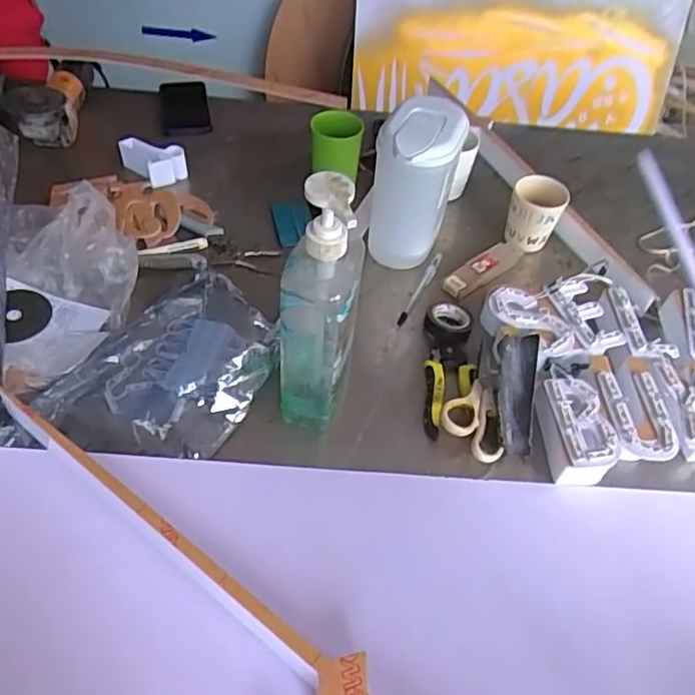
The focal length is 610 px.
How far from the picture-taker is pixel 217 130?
107.3 cm

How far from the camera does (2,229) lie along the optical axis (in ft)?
2.271

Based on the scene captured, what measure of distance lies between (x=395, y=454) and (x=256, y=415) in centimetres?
15.7

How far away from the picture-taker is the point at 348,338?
601mm

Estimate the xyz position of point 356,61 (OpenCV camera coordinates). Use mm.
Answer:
(23, -766, 1642)

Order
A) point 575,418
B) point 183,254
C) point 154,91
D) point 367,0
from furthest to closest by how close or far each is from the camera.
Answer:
point 367,0
point 154,91
point 183,254
point 575,418

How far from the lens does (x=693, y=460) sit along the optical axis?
67.5cm

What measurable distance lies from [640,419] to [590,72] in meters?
1.428

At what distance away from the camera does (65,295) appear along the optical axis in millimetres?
785

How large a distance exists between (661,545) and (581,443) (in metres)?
0.123

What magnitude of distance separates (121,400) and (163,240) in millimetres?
276

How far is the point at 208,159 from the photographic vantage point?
1.018 m

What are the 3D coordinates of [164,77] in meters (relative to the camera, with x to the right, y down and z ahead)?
(-0.339, -0.501, 1.137)

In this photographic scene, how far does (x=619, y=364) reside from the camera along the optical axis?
719mm

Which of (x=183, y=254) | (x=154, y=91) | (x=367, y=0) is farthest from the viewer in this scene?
(x=367, y=0)

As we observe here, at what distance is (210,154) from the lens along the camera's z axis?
3.385 ft

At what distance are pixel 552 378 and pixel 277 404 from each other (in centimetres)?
30.8

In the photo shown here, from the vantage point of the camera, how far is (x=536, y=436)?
66.3 centimetres

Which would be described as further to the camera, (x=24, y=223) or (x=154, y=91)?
(x=154, y=91)

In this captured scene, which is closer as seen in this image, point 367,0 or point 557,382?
point 557,382

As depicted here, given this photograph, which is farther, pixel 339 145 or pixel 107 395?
pixel 339 145

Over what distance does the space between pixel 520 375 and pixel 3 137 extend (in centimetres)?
63.7

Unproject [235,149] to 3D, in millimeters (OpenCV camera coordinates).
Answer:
(-190, -337, 1045)
